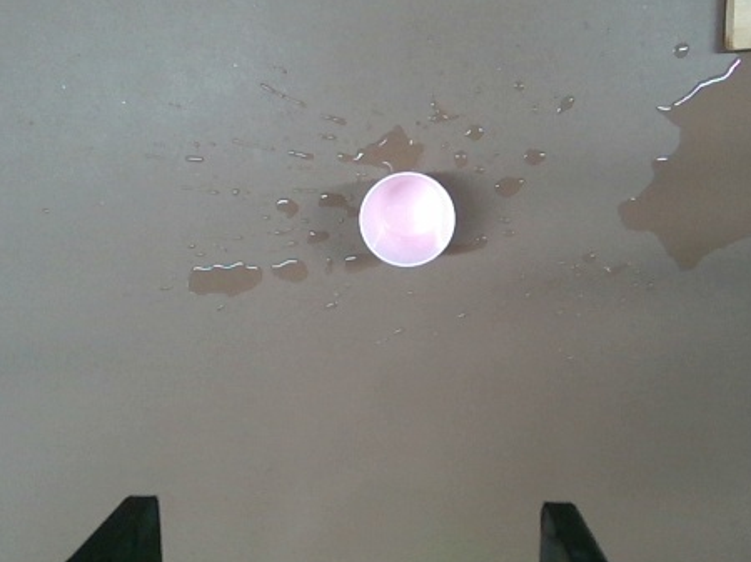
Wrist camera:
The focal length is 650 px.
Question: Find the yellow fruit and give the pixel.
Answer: Can't see any yellow fruit

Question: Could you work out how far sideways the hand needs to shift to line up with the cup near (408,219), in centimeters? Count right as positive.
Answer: +2.3

